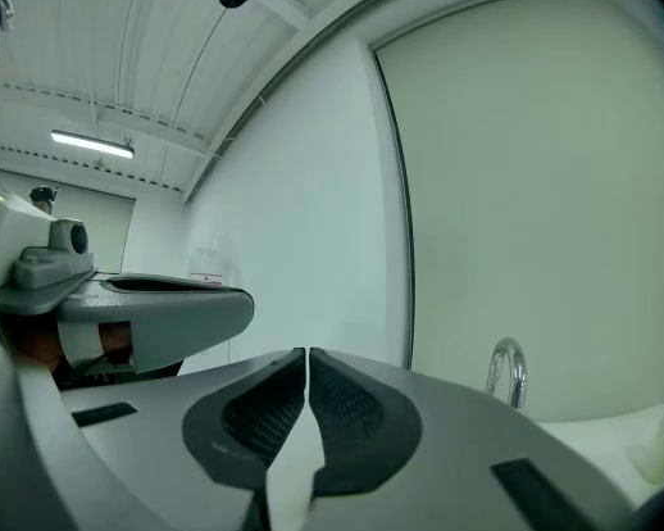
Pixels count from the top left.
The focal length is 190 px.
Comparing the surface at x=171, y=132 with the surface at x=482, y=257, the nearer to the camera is the surface at x=482, y=257.
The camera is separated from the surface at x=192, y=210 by 2.80 m.
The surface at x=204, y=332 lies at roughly 0.09 m from the camera.
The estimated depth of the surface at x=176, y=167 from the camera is 2.39 m.
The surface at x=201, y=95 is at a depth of 1.28 m.
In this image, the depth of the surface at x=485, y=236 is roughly 0.50 m.
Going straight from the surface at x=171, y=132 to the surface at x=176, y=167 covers 1.05 m.
